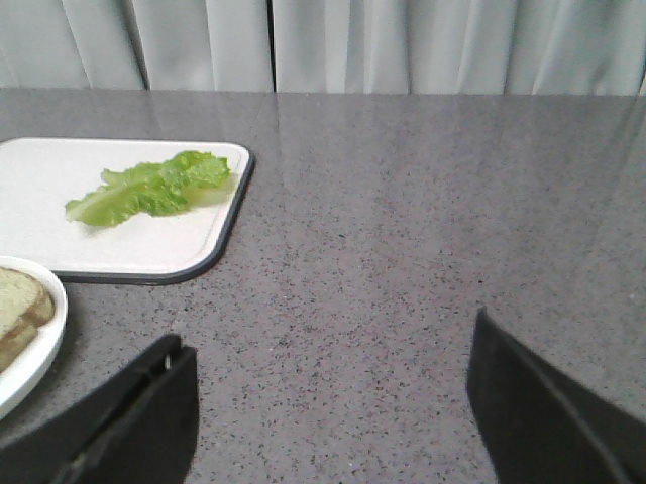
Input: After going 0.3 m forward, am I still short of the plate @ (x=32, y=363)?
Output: No.
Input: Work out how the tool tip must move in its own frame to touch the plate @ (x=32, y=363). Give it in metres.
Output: 0.194 m to the left, 0.127 m down, 0.179 m forward.
